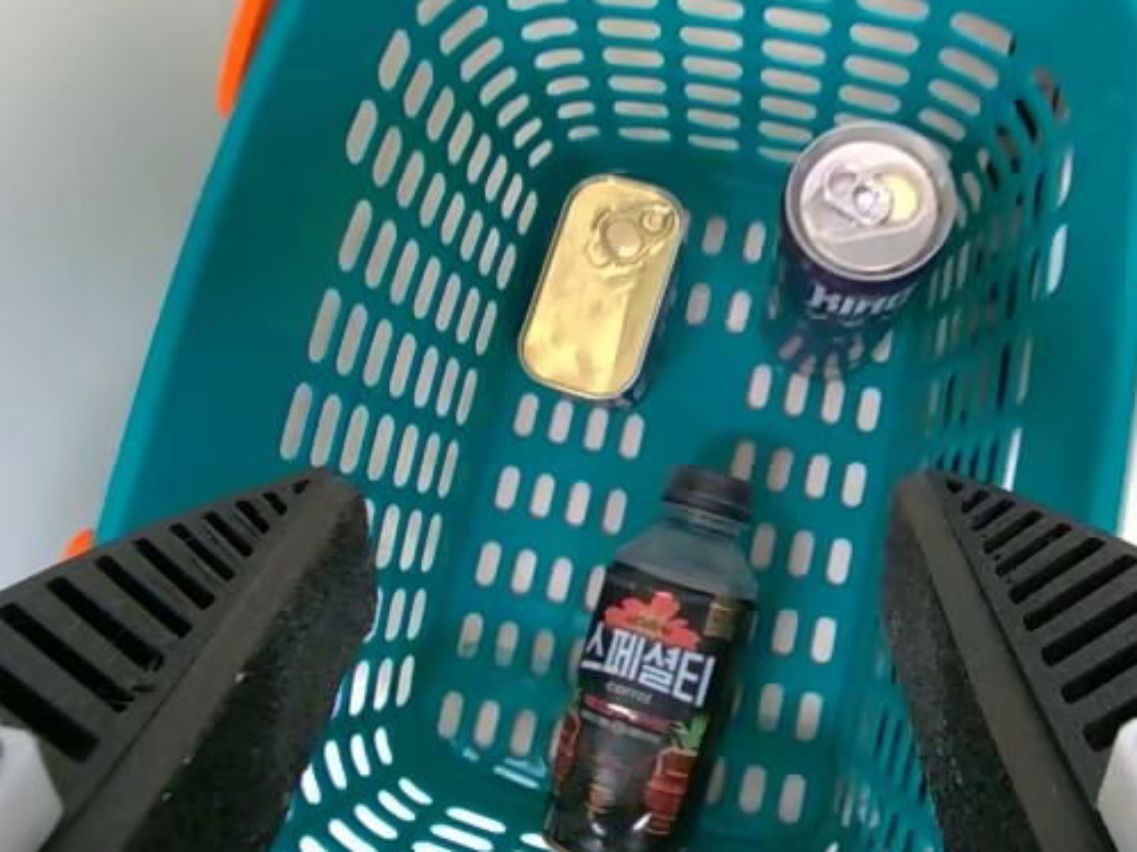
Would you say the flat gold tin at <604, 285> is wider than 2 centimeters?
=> yes
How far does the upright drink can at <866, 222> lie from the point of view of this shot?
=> roughly 28.7 centimeters
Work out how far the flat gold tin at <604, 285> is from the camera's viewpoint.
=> roughly 39.4 centimeters
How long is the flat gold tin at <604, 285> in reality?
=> roughly 10.1 centimeters
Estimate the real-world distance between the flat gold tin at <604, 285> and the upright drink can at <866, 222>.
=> roughly 14.3 centimeters
